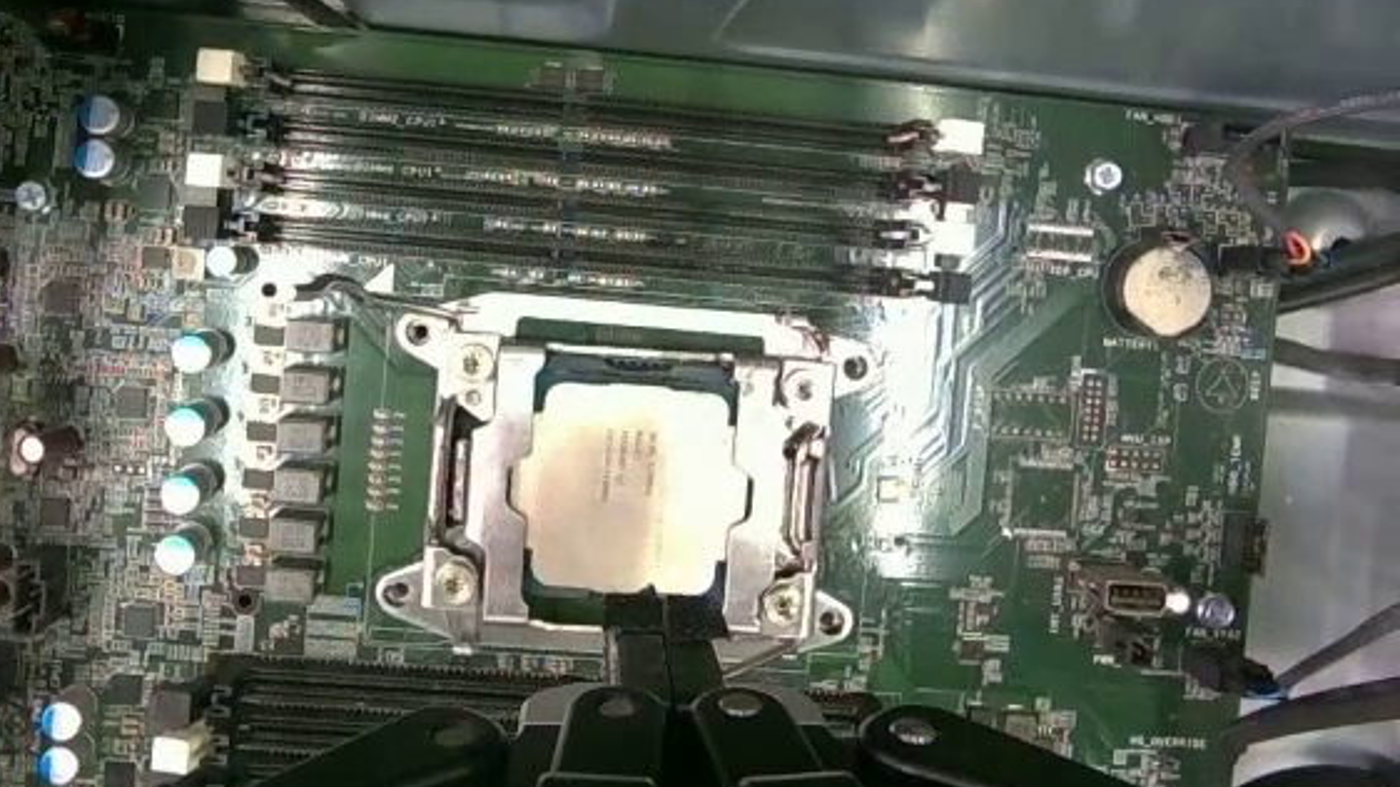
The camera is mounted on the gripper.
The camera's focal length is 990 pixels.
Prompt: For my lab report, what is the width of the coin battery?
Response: 24 millimeters, roughly.

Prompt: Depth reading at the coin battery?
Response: That's 215 millimeters.

